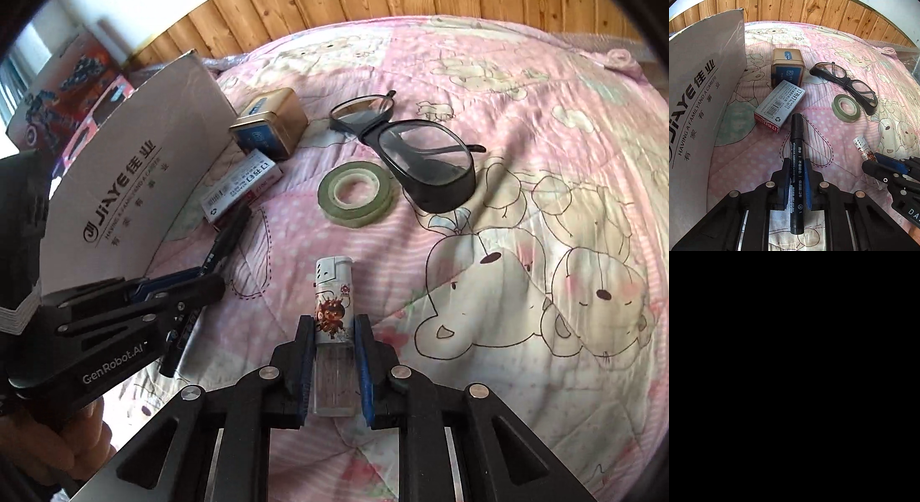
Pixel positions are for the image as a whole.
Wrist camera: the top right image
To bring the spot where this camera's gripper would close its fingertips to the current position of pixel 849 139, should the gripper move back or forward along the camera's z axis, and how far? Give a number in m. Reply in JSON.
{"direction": "forward", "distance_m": 0.021}

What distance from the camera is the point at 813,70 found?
203 mm

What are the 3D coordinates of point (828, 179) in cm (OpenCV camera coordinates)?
(3.8, 6.1, 12.2)

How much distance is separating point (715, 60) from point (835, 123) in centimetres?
17.2

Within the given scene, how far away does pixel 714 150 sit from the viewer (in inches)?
4.71

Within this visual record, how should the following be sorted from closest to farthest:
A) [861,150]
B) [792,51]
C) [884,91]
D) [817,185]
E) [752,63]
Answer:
[817,185], [861,150], [792,51], [752,63], [884,91]

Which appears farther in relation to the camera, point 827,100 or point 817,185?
point 827,100

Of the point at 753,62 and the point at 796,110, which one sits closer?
the point at 796,110

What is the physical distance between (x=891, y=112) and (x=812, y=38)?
1.071 ft

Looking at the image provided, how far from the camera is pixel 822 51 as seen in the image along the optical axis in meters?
0.271

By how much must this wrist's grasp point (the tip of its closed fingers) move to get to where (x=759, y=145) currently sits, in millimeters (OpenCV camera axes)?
(-43, -18, 3)

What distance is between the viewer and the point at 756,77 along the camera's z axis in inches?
7.33

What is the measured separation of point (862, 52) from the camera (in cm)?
34.0

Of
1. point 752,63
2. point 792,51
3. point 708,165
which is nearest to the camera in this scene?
point 708,165

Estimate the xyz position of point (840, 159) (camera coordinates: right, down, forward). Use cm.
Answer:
(5.8, 4.1, 13.5)

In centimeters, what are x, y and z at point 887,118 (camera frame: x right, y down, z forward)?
(18.2, -1.7, 18.2)

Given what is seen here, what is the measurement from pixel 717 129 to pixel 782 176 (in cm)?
10.5

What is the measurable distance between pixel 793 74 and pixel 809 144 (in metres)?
0.100

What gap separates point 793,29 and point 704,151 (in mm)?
478

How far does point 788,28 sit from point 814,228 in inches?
21.88

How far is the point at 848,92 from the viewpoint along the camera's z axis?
0.643 ft

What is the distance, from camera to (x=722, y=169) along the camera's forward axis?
0.111 m

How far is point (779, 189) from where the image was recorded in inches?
2.93

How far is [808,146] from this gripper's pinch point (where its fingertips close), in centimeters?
2.4

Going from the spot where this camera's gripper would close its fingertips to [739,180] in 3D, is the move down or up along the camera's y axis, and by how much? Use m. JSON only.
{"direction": "down", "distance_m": 0.018}

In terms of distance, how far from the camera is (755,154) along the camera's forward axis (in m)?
0.126

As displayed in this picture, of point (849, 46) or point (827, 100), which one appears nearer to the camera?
point (827, 100)
